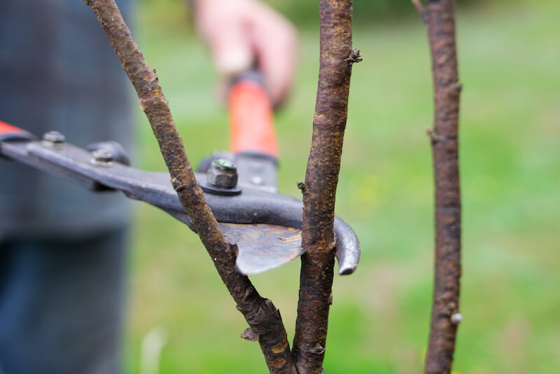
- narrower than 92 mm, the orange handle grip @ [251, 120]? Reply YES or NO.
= YES
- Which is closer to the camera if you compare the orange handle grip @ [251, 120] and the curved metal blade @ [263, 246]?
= curved metal blade
